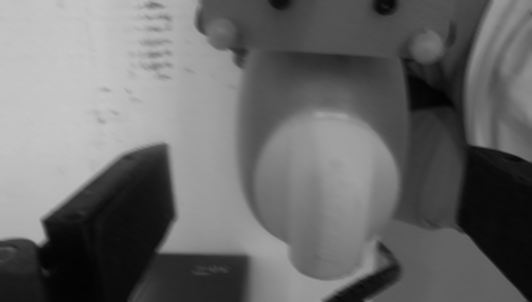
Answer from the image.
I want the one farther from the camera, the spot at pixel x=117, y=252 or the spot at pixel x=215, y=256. The spot at pixel x=215, y=256 is further.
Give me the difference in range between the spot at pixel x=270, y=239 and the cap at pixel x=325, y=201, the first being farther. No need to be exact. Just about 0.30 m.
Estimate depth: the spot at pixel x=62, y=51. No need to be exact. I'd estimate 0.34 m.
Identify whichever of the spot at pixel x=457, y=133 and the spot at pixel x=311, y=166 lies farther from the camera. the spot at pixel x=457, y=133
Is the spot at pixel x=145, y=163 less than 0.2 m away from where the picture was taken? Yes
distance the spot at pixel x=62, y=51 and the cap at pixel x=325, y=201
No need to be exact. Approximately 0.35 m.
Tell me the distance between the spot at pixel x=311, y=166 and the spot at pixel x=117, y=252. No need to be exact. It comes to 0.04 m.
